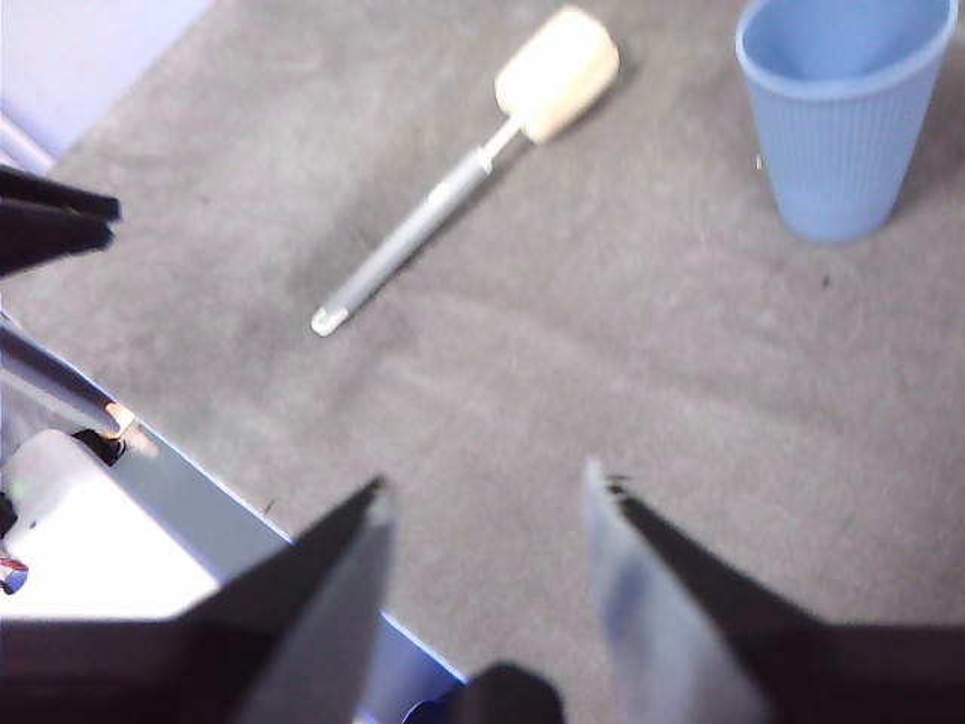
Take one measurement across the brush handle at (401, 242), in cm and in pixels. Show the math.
Actual size ≈ 16.6 cm
Edges: (315, 331), (487, 155)
Size in the image = sqrt((487 - 315)^2 + (331 - 155)^2) = 246 px
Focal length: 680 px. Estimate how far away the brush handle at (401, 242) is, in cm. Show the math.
Depth = focal length * actual size / size in the image = 680 * 16.6 / 246 = 45.9 cm
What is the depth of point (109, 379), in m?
0.51
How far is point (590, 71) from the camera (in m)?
0.45
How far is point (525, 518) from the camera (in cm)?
34.1
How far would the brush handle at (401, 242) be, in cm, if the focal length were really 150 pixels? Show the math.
Depth = focal length * actual size / size in the image = 150 * 16.6 / 246 = 10.1 cm
